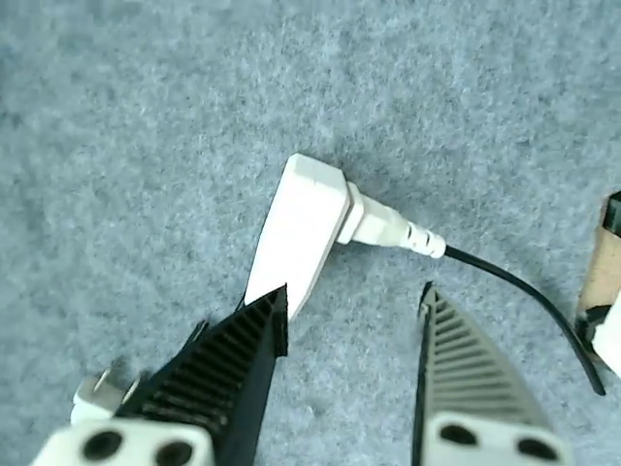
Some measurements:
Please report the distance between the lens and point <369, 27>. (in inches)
Roughly 5.5 in.
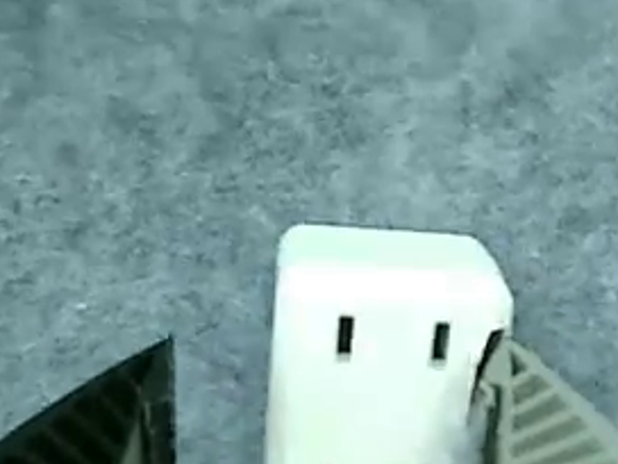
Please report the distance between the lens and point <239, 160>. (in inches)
Roughly 5.6 in.
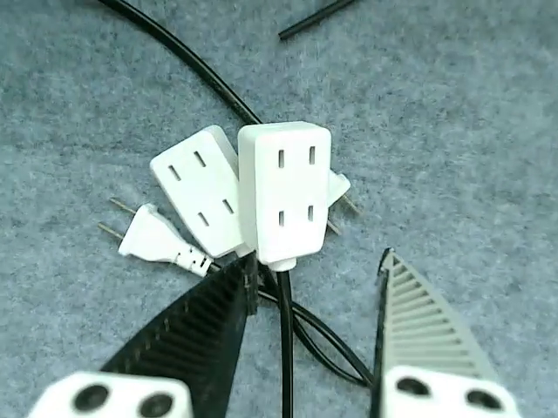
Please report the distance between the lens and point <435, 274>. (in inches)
Roughly 7.0 in.
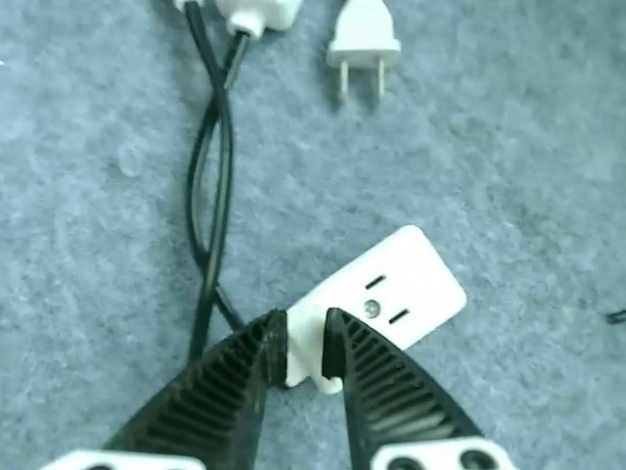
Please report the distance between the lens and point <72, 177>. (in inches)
Roughly 5.9 in.
